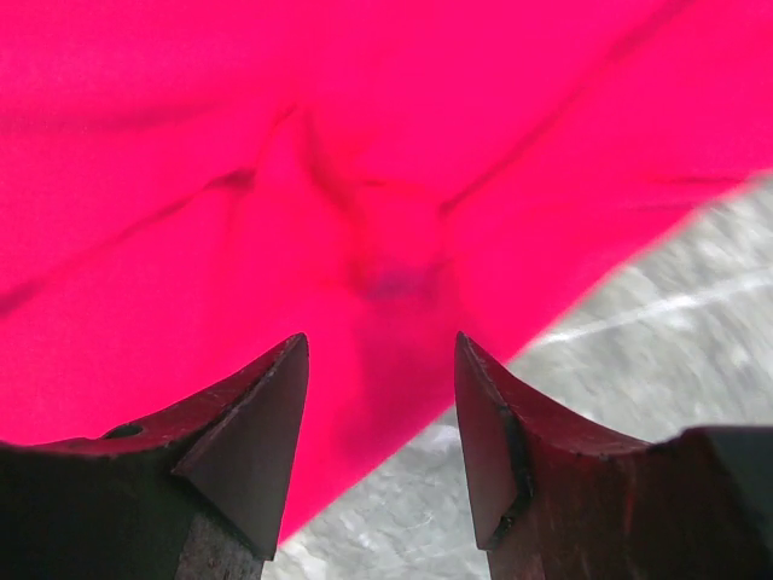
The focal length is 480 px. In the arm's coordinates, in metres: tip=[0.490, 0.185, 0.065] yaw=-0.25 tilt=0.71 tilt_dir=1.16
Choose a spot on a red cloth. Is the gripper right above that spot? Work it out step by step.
Red cloth: at (377, 178)
Spot straight below the gripper: (370, 317)
Offset right in the image ≈ 0.003 m
Offset up in the image ≈ 0.052 m
Image right, in the arm's axes = (cos(yaw), sin(yaw)) = (cos(-0.25), sin(-0.25)) = (0.969, -0.247)
Image up, in the arm's axes = (-sin(yaw), cos(yaw)) = (0.247, 0.969)
Move = offset right · image right + offset up · image up = 0.003 · (0.969, -0.247) + 0.052 · (0.247, 0.969) = (0.016, 0.050) m
New position = tip + move = (0.490, 0.185) + (0.016, 0.050) = (0.506, 0.235) m
Distance to move = √(0.016² + 0.050²) = 0.052 m
Lined up (within 0.02 m)? 0.052 ≥ 0.02, so no
